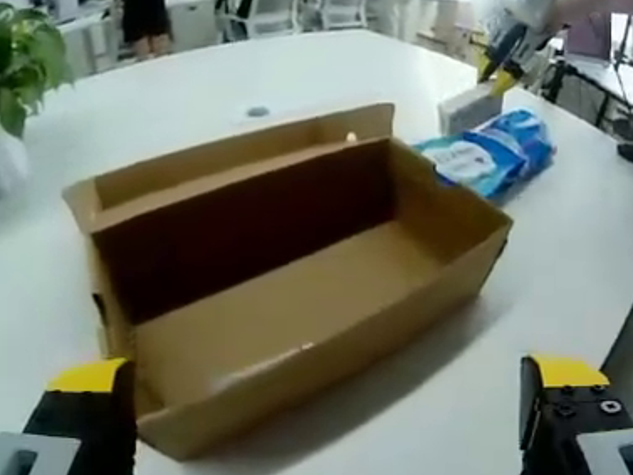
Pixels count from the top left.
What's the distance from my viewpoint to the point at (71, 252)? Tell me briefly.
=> 33 centimeters or so.
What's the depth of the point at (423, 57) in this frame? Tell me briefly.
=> Approximately 90 centimeters.
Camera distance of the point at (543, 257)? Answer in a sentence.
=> The depth is 34 centimeters.
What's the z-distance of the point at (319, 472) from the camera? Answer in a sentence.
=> I'd say 20 centimeters.
